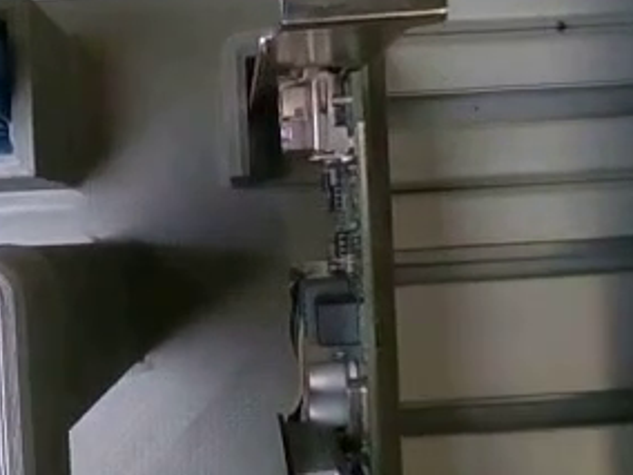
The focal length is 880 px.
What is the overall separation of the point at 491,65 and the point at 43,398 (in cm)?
17.4

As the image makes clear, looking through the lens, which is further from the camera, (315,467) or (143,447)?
(143,447)

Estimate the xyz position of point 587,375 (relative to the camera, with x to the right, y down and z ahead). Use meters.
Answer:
(0.070, 0.036, 0.230)

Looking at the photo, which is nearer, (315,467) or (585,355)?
(315,467)

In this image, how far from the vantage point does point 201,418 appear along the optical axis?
0.219 metres

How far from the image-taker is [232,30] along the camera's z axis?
0.723 ft

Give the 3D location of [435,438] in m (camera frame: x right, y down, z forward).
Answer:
(0.031, 0.052, 0.229)

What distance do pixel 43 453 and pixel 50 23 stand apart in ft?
0.442

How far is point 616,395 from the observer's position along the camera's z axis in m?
0.230

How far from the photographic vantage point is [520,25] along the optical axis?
0.230 m

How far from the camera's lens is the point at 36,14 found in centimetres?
18.4

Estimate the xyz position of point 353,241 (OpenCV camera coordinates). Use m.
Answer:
(0.006, 0.001, 0.148)

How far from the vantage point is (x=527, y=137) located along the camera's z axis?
230 millimetres

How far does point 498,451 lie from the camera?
0.229 m

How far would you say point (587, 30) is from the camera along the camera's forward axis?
0.230 meters

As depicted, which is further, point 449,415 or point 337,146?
point 449,415

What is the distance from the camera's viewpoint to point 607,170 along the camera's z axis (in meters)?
0.230

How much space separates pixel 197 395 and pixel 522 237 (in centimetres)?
9.3

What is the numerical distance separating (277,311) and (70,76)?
7.6 centimetres

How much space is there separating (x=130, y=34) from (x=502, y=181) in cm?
10.2
